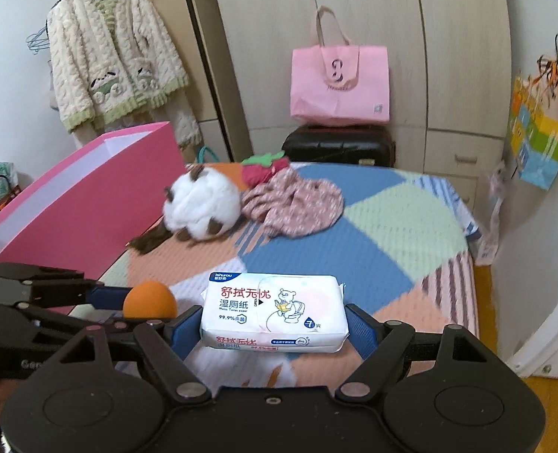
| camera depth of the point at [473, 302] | 0.180m |
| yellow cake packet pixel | not in view |
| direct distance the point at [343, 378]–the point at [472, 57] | 1.030m |
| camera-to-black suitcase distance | 0.794m |
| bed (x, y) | [396, 227] |
